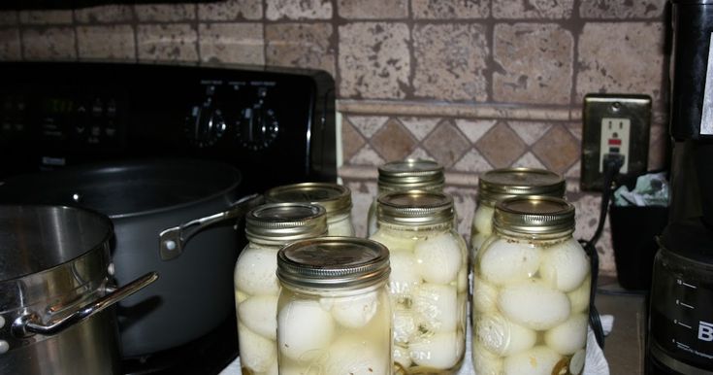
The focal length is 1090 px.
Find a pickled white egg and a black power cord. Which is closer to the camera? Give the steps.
Pickled white egg: at (534, 305), depth ~ 94.8 cm
Black power cord: at (589, 245), depth ~ 115.4 cm
Depths: 94.8 < 115.4
Closer: pickled white egg
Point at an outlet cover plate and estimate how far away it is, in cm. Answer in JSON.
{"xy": [594, 134], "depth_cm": 122.1}
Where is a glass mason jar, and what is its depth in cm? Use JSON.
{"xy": [508, 189], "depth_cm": 105.5}
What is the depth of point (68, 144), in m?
1.308
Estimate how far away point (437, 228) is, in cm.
97.4
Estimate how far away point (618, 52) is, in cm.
119.2
